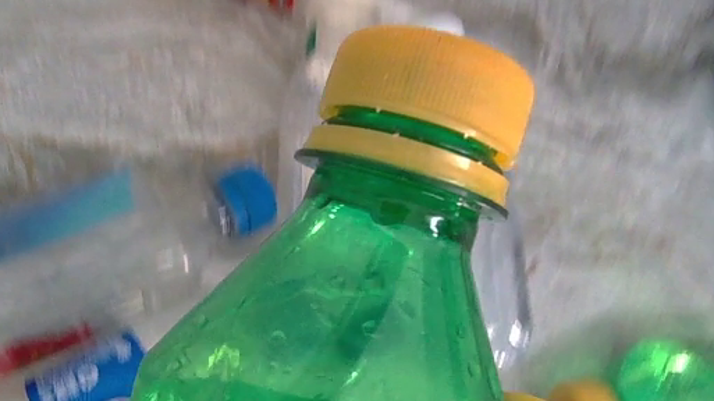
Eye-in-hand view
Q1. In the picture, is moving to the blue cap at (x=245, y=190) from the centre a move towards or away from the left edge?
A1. towards

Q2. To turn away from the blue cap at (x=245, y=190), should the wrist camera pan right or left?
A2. right

